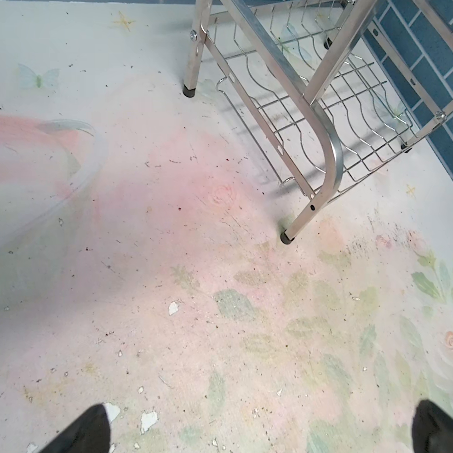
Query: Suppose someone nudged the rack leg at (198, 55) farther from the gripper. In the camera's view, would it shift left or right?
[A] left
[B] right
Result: [A]
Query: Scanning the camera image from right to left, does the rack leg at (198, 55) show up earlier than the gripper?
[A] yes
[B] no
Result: [B]
